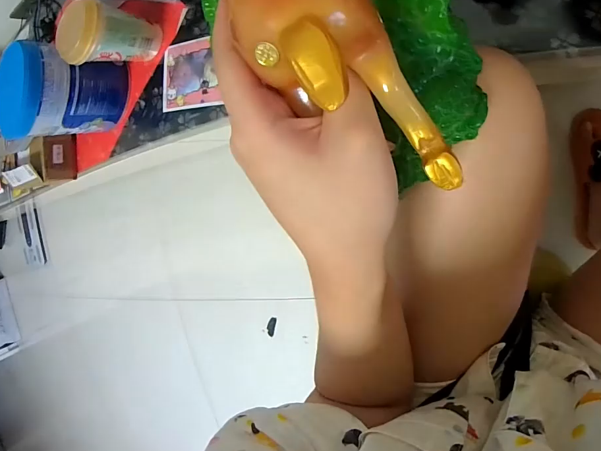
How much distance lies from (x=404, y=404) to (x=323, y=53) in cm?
34.2

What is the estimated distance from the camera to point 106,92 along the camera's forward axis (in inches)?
19.35

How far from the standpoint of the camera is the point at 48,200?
1394mm

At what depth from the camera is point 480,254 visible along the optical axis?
285 millimetres

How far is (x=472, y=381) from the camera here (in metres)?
0.328

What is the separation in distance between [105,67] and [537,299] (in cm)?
65.1

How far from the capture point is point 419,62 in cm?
19.1

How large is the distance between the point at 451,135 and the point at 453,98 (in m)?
0.024

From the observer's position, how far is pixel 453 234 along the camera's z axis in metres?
0.281

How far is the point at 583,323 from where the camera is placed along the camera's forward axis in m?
0.357

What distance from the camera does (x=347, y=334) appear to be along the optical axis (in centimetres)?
23.9

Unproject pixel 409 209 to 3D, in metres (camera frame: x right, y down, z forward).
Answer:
(0.079, -0.012, 0.288)

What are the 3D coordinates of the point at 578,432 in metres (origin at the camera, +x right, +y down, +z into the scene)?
(0.191, 0.150, 0.209)

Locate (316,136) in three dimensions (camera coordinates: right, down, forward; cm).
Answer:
(0.6, -3.8, 17.1)

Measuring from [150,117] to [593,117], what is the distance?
72.5 cm

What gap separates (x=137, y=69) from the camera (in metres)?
0.512
